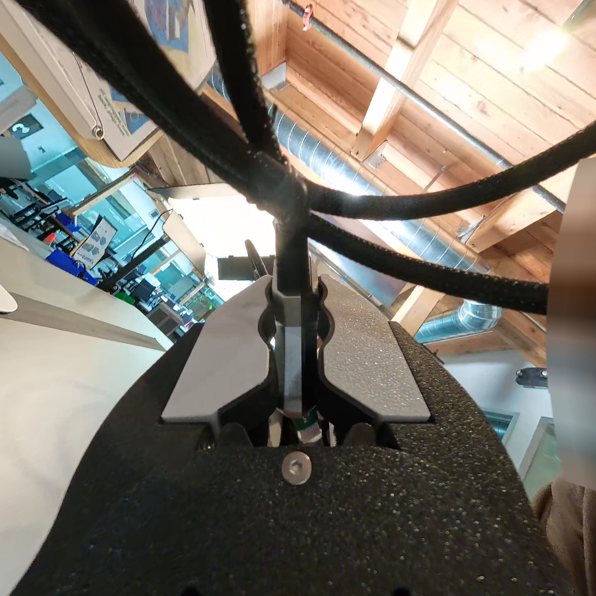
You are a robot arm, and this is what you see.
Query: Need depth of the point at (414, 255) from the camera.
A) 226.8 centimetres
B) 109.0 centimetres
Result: A
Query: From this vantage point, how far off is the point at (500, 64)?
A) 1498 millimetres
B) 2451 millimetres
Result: A
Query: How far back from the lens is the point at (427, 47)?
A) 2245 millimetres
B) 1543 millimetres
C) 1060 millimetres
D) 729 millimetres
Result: B
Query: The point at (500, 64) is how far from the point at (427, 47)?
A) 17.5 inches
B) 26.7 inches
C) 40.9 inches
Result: A
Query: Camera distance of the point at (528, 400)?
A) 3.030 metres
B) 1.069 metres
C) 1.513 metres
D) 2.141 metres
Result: D
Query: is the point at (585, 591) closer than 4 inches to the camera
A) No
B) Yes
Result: A
